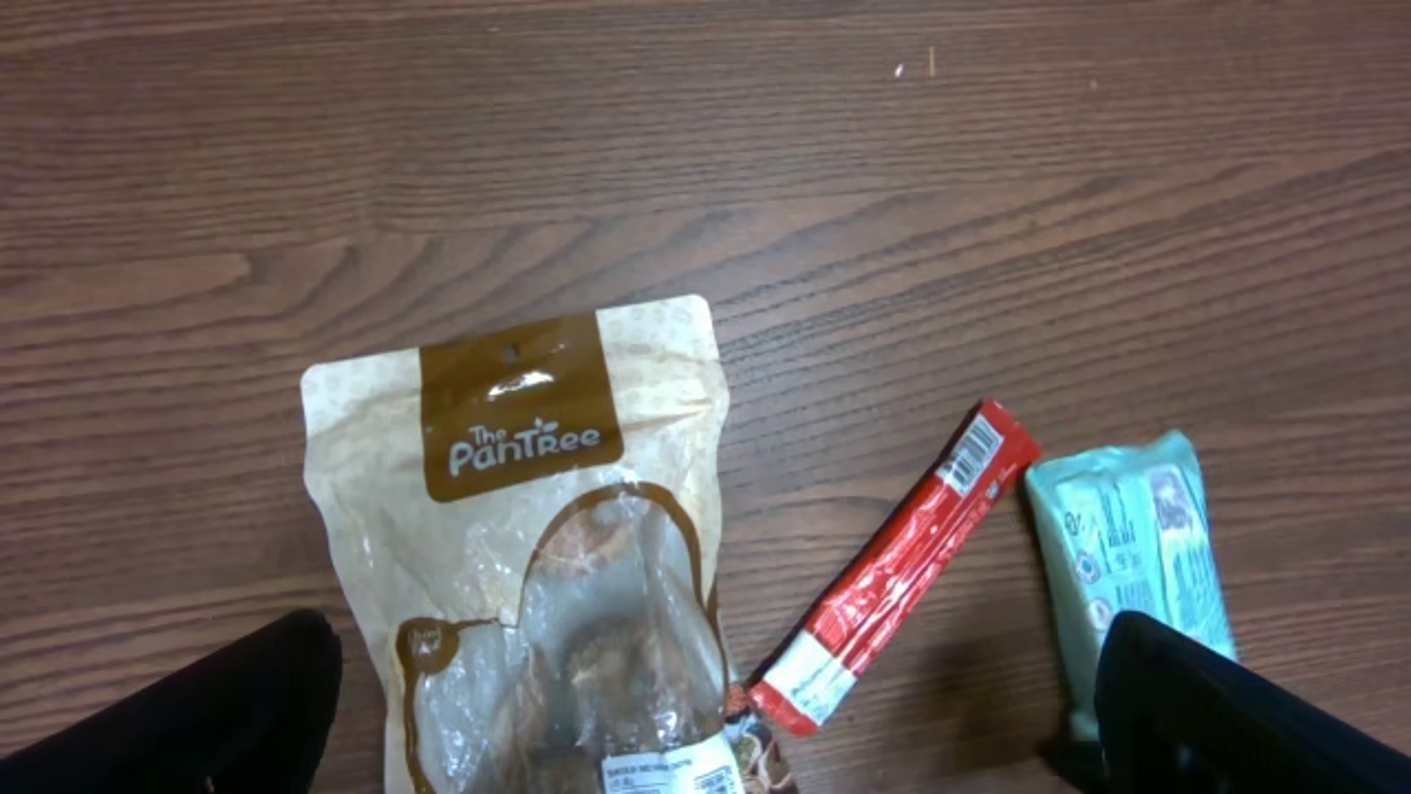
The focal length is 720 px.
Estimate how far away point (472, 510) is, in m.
0.249
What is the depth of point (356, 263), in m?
0.276
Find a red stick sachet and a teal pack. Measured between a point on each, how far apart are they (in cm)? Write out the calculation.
Red stick sachet: at (860, 614), depth ≈ 28.6 cm
Teal pack: at (1118, 495), depth ≈ 29.8 cm
Offset in the image plane ≈ 12.0 cm
Depth offset = 29.8 − 28.6 = 1.2 cm
Distance = √(offset in the image plane² + depth offset²) = √(12.0² + 1.2²) = 12.1 cm
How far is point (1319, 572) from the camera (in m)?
0.330
